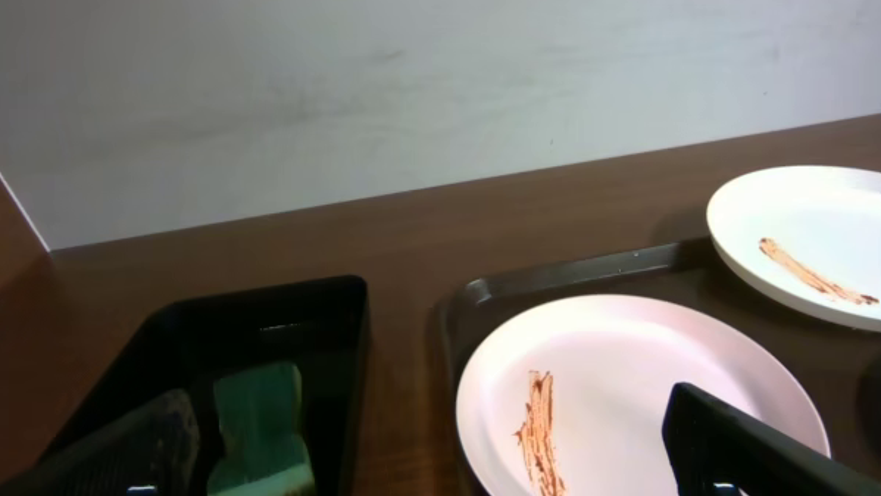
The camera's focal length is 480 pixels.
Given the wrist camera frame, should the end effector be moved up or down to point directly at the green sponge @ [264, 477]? down
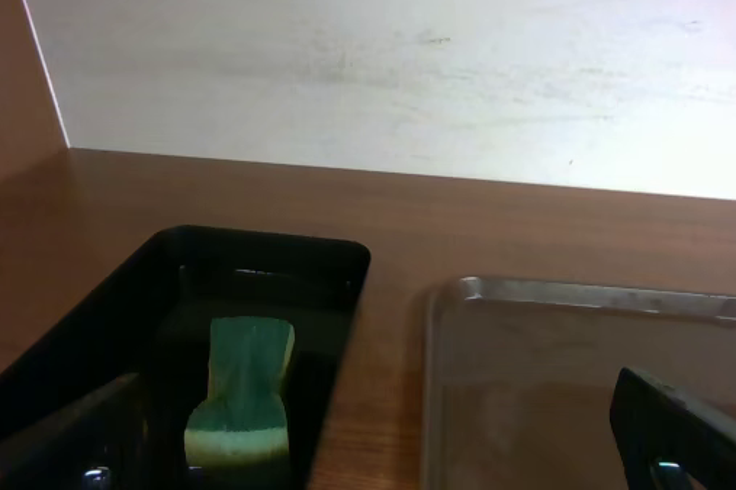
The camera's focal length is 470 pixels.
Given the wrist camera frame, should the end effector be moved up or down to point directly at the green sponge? down
